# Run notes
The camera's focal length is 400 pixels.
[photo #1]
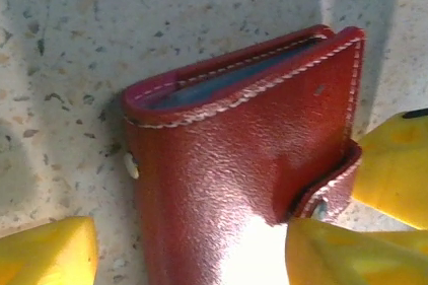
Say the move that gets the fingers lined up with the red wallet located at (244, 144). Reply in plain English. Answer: The horizontal and vertical correction to target the red wallet located at (244, 144) is 13mm right and 20mm up.
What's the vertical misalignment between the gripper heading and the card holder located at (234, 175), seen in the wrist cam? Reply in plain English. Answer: The up/down offset of the card holder located at (234, 175) from the tool axis, in the gripper frame, is 12mm up.
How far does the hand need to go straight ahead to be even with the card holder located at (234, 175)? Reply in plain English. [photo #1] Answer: Only counting the approach direction, the card holder located at (234, 175) is forward of the fingertip plane by 8mm.
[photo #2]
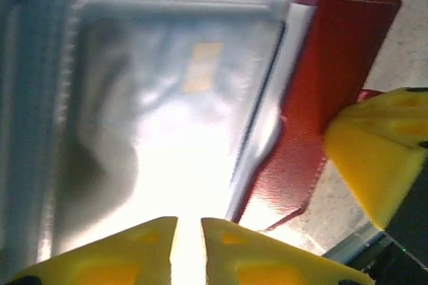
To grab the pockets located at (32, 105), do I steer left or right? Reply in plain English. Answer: Measured against the claw, the pockets located at (32, 105) lie left.
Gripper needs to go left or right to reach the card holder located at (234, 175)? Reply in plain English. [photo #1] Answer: For alignment with the card holder located at (234, 175), the direction of travel is right.
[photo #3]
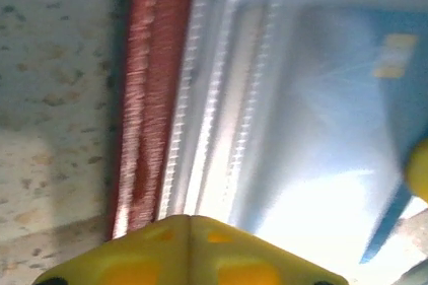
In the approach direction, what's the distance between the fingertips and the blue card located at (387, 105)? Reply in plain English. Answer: The approach-axis offset between the TCP and the blue card located at (387, 105) is 27mm.
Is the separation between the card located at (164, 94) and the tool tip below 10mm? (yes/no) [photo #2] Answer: no
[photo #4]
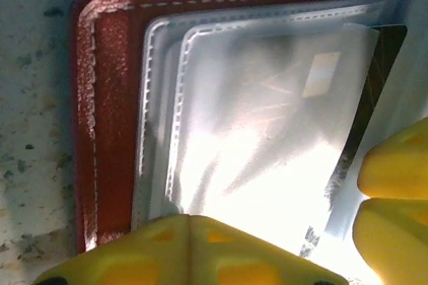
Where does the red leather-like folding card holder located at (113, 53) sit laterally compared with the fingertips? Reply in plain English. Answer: The lateral offset of the red leather-like folding card holder located at (113, 53) from the gripper fingertips is 13mm left.
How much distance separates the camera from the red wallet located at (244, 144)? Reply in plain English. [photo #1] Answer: Relative to the camera, the red wallet located at (244, 144) sits at a depth of 92mm.
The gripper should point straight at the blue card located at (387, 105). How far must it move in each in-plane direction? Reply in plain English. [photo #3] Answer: The horizontal and vertical correction to target the blue card located at (387, 105) is 53mm right and 21mm up.
